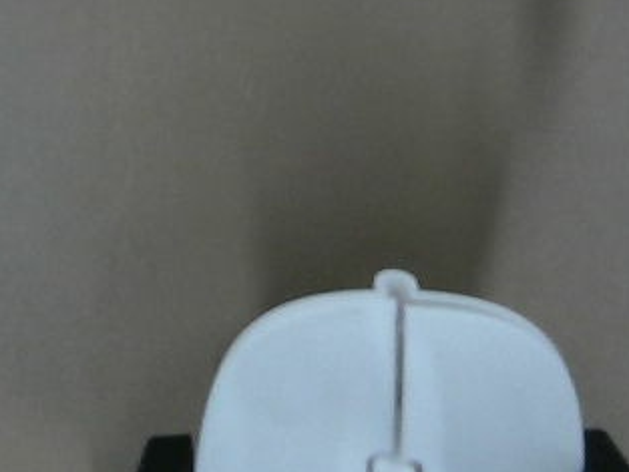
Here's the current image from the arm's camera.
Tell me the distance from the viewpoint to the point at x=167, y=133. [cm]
Roughly 13.9 centimeters
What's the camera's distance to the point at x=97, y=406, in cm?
Roughly 16.2 centimeters
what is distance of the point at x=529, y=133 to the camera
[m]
Roughly 0.139 meters
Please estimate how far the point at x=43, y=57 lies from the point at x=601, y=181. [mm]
Roughly 86 millimeters
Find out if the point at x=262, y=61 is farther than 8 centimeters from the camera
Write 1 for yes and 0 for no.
1
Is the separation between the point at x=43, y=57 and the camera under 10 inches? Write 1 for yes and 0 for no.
1
